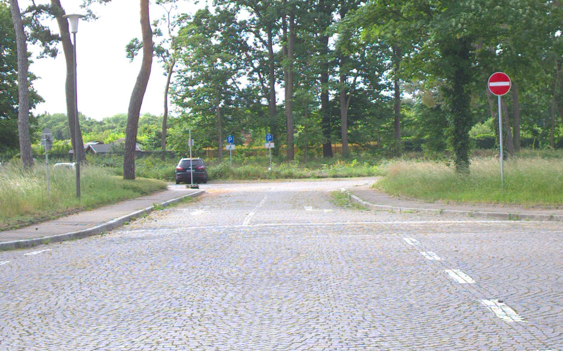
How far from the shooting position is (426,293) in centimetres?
1265

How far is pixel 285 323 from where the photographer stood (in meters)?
10.7

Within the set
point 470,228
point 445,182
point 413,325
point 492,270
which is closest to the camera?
point 413,325

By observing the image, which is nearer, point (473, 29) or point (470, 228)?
point (470, 228)

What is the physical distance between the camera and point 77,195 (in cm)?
3440

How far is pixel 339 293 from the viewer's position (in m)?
12.8

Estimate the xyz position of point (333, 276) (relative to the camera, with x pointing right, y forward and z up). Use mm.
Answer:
(619, 14610, -1196)

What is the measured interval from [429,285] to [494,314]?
227cm

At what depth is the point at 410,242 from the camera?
19958 millimetres

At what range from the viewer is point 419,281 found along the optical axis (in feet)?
45.2

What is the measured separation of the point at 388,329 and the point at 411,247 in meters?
8.88

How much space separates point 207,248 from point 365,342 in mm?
9859

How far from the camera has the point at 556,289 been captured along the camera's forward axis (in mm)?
13009

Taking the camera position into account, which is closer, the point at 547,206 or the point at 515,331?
the point at 515,331

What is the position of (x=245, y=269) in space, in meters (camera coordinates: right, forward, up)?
(-0.45, 15.55, -1.19)

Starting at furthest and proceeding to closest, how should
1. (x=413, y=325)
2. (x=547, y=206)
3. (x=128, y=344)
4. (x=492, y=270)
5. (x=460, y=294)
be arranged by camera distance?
(x=547, y=206) > (x=492, y=270) > (x=460, y=294) > (x=413, y=325) > (x=128, y=344)

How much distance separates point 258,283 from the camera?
45.7 feet

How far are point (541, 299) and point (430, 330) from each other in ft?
7.59

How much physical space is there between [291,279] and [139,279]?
1908mm

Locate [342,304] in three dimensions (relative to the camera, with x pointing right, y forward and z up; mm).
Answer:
(599, 11930, -1248)

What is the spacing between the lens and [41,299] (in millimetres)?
13043

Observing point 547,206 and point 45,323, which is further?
point 547,206

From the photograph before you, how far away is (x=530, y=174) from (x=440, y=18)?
6.57 m
